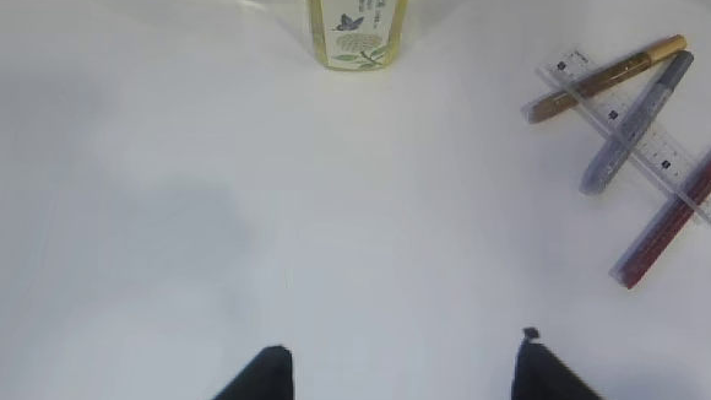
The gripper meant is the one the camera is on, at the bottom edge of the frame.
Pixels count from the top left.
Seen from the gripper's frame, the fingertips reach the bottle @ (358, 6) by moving 23 millimeters left, 67 millimeters up and 260 millimeters forward.
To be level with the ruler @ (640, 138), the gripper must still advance 331 millimeters.
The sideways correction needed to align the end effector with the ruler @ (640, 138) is 173 millimeters right.
